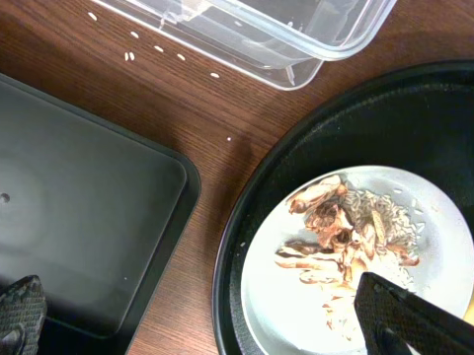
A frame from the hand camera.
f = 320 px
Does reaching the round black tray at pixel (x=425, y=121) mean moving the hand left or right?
right

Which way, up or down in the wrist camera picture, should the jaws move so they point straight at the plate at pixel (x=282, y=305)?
down

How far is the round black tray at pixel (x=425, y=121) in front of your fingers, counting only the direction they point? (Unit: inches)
6.8 inches

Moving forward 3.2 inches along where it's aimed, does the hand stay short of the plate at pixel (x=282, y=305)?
yep

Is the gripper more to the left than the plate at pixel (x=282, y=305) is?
yep

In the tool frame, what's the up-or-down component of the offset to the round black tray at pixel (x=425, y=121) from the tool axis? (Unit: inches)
up by 0.1 inches

